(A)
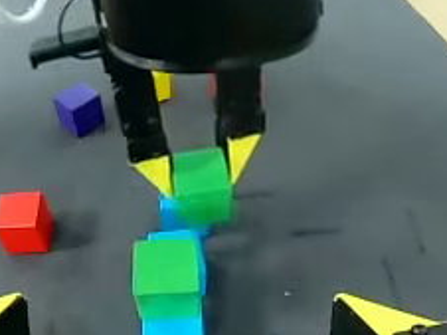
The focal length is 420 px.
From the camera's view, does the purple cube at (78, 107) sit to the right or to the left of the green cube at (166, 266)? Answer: left
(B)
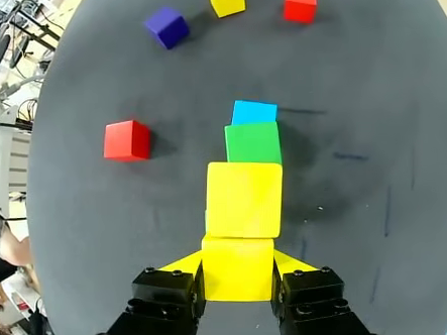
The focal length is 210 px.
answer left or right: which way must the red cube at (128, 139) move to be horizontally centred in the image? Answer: right
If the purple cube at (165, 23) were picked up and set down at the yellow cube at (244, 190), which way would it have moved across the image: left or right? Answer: right
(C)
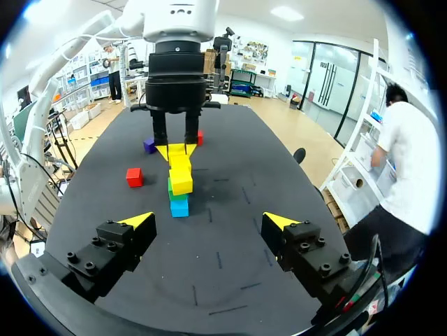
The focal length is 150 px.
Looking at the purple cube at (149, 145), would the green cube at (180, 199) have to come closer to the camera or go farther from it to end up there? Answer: farther
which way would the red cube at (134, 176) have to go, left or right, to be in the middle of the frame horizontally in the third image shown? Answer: right
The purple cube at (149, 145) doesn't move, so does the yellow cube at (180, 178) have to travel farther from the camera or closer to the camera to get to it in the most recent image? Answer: farther
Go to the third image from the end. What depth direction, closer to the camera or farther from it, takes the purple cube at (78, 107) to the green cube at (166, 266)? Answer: closer
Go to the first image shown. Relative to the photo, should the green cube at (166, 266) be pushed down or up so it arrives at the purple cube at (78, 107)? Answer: up
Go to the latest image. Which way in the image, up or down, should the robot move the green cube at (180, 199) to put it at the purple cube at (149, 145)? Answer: up
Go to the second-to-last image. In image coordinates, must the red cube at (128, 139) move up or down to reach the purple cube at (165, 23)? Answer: up
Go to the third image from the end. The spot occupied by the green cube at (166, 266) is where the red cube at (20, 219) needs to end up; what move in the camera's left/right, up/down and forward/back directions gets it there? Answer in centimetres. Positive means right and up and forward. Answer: 9.7, -1.1, -5.8
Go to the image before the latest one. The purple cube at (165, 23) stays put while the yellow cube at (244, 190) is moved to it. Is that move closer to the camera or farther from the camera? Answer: farther
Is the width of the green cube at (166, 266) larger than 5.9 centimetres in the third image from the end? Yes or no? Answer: No
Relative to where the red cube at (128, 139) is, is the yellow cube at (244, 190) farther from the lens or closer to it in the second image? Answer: closer
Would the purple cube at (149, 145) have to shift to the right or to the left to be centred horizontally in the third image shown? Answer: right
